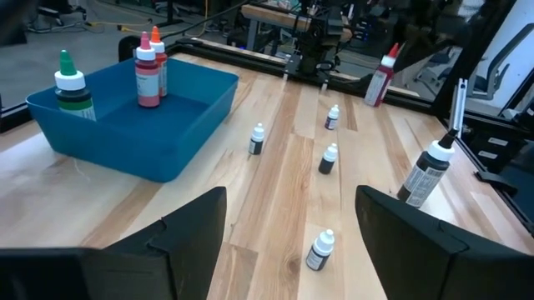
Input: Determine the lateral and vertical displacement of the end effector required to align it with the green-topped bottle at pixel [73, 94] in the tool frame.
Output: 23.5 cm to the left / 1.4 cm up.
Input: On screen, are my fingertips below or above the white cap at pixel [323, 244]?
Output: Above.
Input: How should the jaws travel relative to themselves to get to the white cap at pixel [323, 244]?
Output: 4.1 cm to the right / 11.2 cm down / 11.2 cm forward.
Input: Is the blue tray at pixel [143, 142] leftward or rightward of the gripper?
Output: Left.
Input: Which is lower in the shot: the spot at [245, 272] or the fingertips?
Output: The spot at [245, 272].
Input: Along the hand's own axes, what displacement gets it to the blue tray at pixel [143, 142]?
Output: 14.6 cm to the left / 3.3 cm down / 18.1 cm forward.
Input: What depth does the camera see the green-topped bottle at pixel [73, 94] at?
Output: 30.5 cm.
